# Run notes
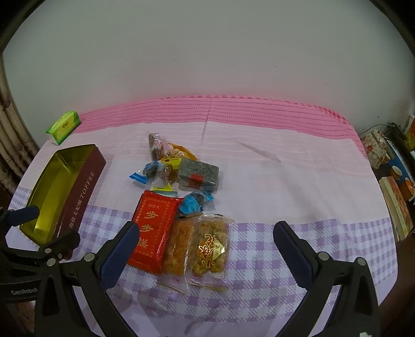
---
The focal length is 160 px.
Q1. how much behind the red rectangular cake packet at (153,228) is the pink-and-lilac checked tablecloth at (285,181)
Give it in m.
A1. Compared with the red rectangular cake packet at (153,228), the pink-and-lilac checked tablecloth at (285,181) is farther from the lens by 0.079m.

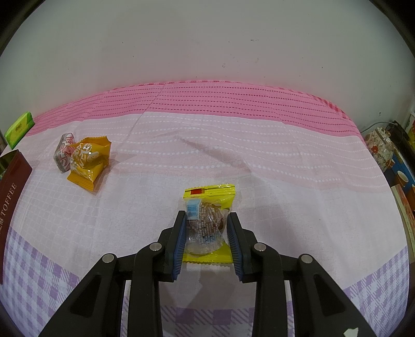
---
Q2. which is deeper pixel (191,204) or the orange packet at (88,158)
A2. Of pixel (191,204) and the orange packet at (88,158), the more distant from the viewpoint is the orange packet at (88,158).

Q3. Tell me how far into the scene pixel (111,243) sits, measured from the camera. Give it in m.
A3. Measured from the camera, pixel (111,243) is 0.119m away.

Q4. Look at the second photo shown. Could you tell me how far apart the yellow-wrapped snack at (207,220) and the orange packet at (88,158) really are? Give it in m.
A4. Between the yellow-wrapped snack at (207,220) and the orange packet at (88,158), the distance is 0.137m.

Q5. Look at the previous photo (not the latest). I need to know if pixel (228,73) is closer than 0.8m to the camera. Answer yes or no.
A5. Yes

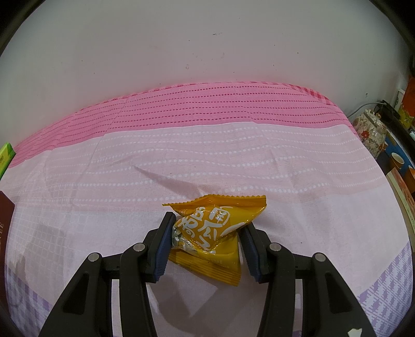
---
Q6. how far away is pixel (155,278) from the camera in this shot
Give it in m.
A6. From the viewpoint of this photo, pixel (155,278) is 0.062m away.

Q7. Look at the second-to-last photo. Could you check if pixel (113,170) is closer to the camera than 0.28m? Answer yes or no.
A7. Yes

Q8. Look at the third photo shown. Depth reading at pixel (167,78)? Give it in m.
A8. Measured from the camera, pixel (167,78) is 0.287m away.

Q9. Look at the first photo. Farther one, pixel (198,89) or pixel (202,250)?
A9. Of pixel (198,89) and pixel (202,250), the more remote from the camera is pixel (198,89).

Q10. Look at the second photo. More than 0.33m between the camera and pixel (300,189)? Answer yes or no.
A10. No

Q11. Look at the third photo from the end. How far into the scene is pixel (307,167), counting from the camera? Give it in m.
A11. Pixel (307,167) appears at a camera distance of 0.295m.

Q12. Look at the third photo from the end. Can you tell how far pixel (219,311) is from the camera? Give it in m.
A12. Pixel (219,311) appears at a camera distance of 0.147m.

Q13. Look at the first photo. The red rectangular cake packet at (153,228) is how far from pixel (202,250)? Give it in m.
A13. As the crow flies, pixel (202,250) to the red rectangular cake packet at (153,228) is 0.069m.

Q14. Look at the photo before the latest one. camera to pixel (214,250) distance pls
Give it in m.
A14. Relative to the camera, pixel (214,250) sits at a depth of 0.104m.

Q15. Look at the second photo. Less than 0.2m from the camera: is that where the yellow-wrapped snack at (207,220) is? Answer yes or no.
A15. Yes

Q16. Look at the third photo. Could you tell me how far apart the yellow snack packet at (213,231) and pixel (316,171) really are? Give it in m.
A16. The yellow snack packet at (213,231) and pixel (316,171) sit about 0.162m from each other.

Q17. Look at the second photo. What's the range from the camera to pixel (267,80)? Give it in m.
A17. Pixel (267,80) sits 0.313m from the camera.

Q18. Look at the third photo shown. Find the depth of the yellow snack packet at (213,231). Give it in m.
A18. Along the camera's viewing axis, the yellow snack packet at (213,231) is 0.093m out.

